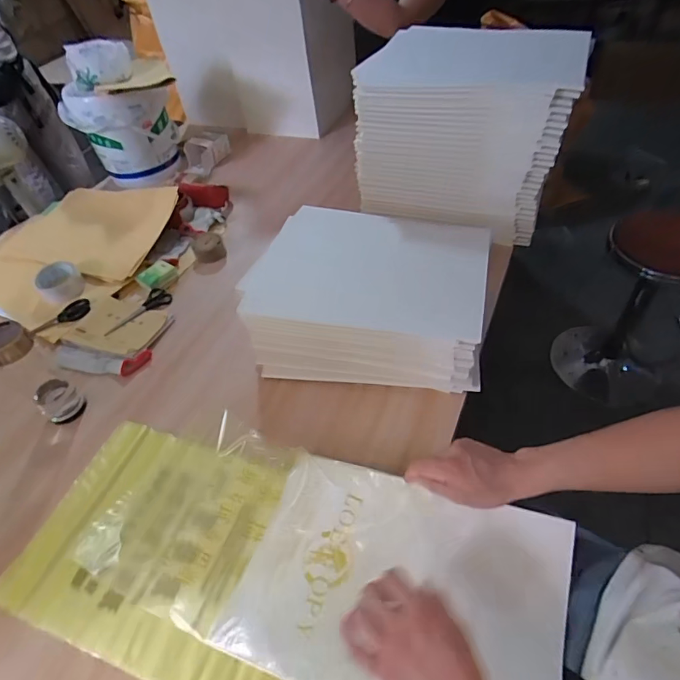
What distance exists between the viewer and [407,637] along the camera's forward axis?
1.415 feet

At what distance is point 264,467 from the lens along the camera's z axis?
0.651m

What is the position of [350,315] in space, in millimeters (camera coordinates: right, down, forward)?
(20, -47, 866)

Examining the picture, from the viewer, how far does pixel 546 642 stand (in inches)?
19.10

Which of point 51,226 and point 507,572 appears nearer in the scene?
point 507,572

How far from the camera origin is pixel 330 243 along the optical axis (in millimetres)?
856

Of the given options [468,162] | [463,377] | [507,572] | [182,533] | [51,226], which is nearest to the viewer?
[507,572]

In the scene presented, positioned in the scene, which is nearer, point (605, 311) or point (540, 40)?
point (540, 40)

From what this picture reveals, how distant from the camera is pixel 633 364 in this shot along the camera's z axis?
65.20 inches

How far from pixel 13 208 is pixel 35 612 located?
1.041m

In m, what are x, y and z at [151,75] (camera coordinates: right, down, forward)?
(-0.453, -0.637, 1.097)

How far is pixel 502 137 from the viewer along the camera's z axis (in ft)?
2.704

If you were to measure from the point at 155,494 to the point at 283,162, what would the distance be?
99.7cm

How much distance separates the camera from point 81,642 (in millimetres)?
560

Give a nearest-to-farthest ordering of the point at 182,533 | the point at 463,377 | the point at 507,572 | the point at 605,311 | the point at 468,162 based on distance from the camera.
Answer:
the point at 507,572 < the point at 182,533 < the point at 463,377 < the point at 468,162 < the point at 605,311

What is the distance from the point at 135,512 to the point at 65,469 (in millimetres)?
180

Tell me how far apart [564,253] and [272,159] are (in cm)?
143.8

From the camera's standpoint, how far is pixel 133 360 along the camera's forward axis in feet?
2.750

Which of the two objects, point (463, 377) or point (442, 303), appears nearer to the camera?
point (463, 377)

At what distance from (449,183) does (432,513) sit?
66.1 cm

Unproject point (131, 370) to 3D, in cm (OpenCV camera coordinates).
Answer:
(-38.4, 5.7, 83.7)

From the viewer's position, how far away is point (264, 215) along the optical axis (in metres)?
1.171

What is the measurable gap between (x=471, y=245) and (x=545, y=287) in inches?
54.33
